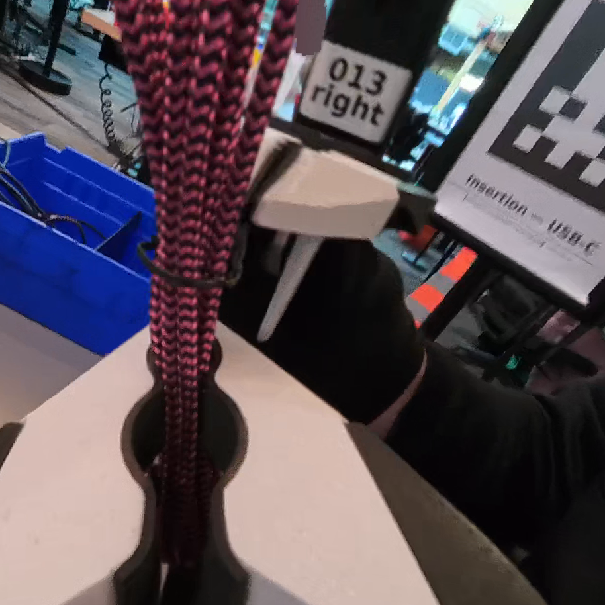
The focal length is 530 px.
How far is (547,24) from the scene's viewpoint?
2.107ft

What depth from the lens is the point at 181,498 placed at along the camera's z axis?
0.119 metres

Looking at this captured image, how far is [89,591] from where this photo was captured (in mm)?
58

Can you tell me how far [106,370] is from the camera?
0.101m

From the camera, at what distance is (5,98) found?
3070mm

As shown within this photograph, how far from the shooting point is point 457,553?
0.074 m

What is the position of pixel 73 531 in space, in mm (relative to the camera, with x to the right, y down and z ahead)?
(-32, 32, 65)

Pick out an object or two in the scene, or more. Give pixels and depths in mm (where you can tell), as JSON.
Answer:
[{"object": "thin black tie", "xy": [191, 280]}, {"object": "blue bin", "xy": [33, 235], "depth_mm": 430}]

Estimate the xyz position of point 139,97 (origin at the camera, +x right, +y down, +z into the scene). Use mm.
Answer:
(-25, -29, 80)

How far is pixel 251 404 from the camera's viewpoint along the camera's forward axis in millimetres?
98

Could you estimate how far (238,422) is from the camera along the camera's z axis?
0.305ft
